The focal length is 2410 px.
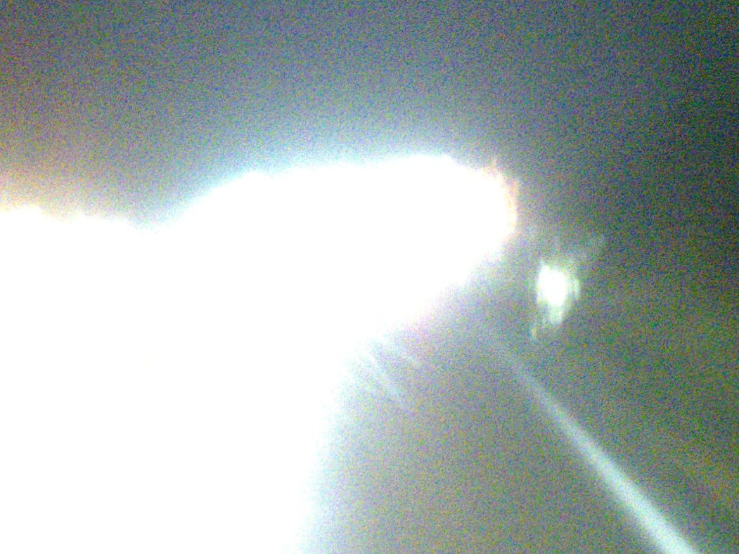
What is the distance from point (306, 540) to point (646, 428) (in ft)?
26.2

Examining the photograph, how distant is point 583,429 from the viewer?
58.7 feet

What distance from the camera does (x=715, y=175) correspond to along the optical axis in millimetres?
40007

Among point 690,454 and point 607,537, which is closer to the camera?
point 607,537

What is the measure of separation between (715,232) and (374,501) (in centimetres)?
2728

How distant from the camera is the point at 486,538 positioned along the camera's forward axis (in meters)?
11.4

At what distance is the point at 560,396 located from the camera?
2145 centimetres

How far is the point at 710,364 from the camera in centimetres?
2939

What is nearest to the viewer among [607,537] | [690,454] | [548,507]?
[607,537]

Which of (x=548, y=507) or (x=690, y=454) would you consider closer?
(x=548, y=507)

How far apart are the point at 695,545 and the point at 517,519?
1103mm

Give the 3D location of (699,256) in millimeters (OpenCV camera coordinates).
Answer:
(5494, -344, 40063)

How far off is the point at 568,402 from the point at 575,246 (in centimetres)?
1433

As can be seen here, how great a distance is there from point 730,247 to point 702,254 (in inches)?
21.4

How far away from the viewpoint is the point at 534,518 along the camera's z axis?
1244 cm

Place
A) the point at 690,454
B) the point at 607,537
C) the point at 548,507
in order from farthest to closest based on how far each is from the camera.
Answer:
the point at 690,454 → the point at 548,507 → the point at 607,537

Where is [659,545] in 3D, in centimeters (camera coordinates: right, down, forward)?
(143, 132, 1190)

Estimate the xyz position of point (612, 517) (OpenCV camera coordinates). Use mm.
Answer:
(1290, 1265, 12784)

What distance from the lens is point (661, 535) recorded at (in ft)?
40.7

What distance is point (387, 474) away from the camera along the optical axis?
14.5m

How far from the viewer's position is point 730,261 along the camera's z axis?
3913cm

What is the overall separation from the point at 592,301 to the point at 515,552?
24.0 metres
